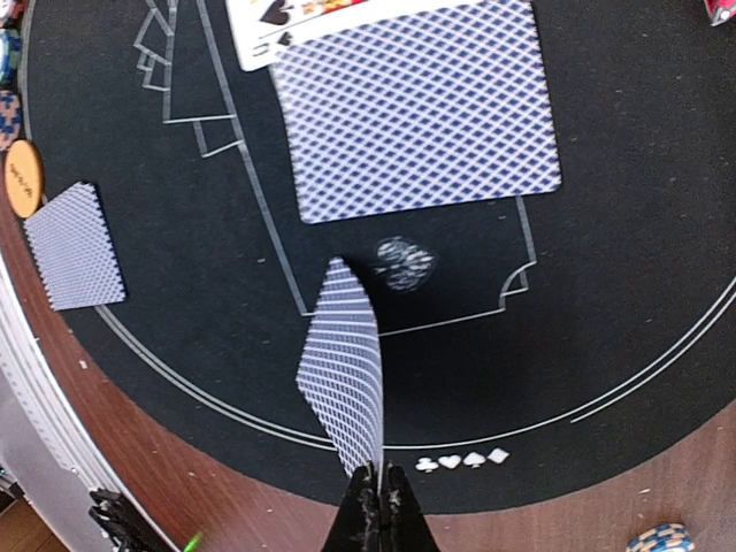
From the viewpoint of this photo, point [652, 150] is 0.099 m away.
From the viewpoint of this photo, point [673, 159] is 0.098 m away.
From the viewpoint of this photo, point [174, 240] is 0.152 m away.
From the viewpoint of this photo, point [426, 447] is 0.157 m away.
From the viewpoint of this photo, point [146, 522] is 0.278 m away.
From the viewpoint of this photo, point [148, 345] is 0.179 m away.
